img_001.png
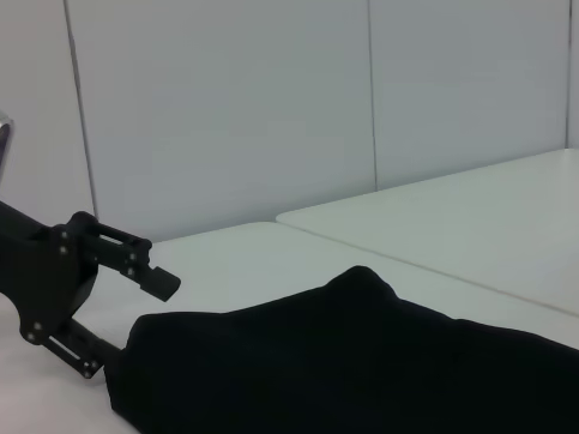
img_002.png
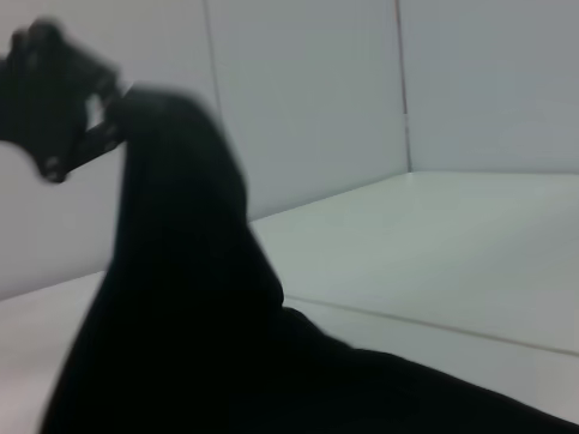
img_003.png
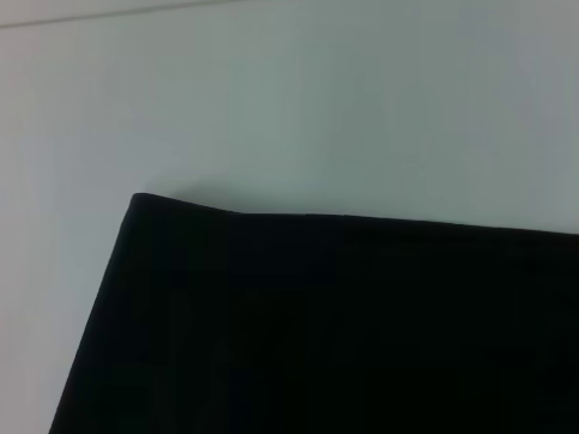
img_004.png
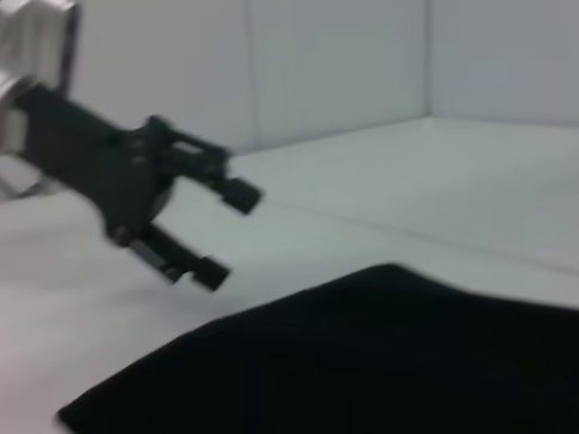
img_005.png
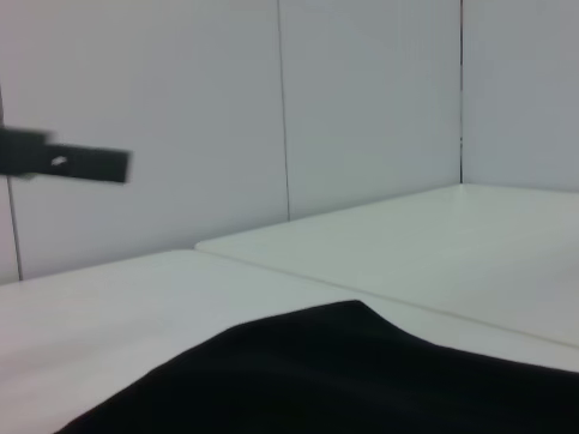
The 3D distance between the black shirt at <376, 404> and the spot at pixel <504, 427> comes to 75 millimetres.
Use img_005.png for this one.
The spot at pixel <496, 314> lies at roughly 606 millimetres from the camera.
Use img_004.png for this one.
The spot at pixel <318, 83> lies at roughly 1137 millimetres from the camera.
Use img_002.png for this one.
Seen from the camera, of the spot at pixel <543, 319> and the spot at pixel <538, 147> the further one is the spot at pixel <538, 147>.
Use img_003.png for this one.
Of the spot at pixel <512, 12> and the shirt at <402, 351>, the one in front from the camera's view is the shirt at <402, 351>.
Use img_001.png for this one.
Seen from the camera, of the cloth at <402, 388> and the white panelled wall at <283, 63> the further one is the white panelled wall.
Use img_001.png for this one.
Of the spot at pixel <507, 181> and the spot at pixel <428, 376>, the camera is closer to the spot at pixel <428, 376>.
